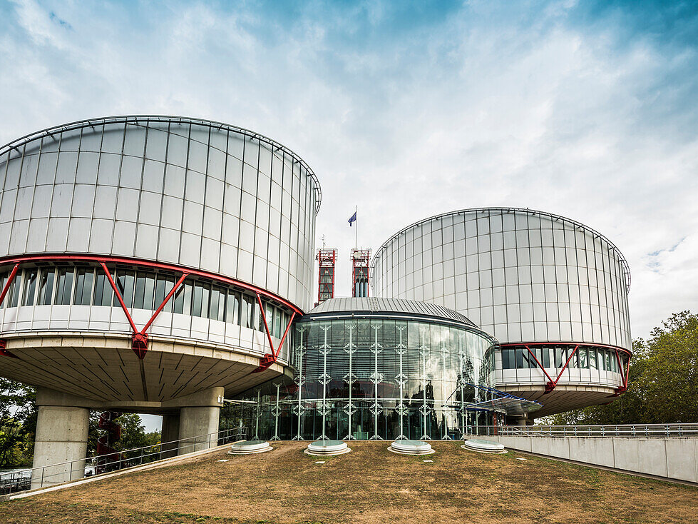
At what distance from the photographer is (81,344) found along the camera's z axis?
94.7 ft

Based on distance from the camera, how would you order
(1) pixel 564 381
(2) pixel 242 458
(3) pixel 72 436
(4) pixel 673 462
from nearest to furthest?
(4) pixel 673 462 → (2) pixel 242 458 → (3) pixel 72 436 → (1) pixel 564 381

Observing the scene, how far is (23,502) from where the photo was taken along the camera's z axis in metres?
20.7

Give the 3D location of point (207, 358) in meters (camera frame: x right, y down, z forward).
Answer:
(-8.88, 6.05, 32.78)

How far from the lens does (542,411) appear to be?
68.9m

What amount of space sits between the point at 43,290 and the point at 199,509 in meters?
17.8

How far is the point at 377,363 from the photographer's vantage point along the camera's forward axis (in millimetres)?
38796

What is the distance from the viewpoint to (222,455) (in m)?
30.5

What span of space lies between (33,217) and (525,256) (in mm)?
48322

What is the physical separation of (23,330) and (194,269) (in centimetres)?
983

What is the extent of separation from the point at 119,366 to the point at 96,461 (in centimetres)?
3252

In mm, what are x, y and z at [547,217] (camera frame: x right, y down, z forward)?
(22623, -5070, 60814)

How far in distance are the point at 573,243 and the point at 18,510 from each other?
56.6 meters

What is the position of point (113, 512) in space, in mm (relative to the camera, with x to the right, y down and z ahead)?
(-8430, 8926, 18620)

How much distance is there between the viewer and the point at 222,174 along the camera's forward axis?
35.5 m

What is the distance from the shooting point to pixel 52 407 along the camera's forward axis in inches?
1462

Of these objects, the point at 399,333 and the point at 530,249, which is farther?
the point at 530,249

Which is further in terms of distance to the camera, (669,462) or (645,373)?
(645,373)

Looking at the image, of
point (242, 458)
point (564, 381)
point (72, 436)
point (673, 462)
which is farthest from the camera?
point (564, 381)

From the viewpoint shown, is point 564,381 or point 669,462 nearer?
point 669,462

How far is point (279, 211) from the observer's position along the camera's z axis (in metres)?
39.4

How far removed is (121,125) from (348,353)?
2195 cm

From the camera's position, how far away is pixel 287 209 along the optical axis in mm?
40598
